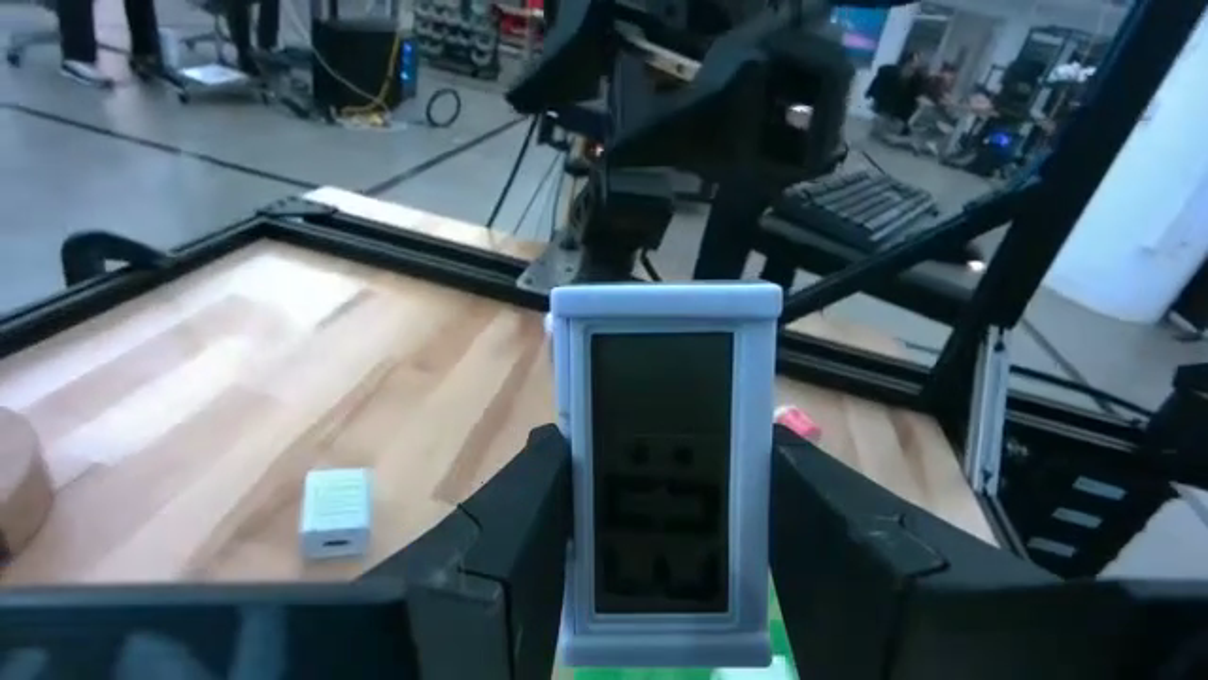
The physical width of the white charger at <336, 497> comes out to 1.4 inches.
Measured from the camera, the white charger at <336, 497> is 13.6 inches away.
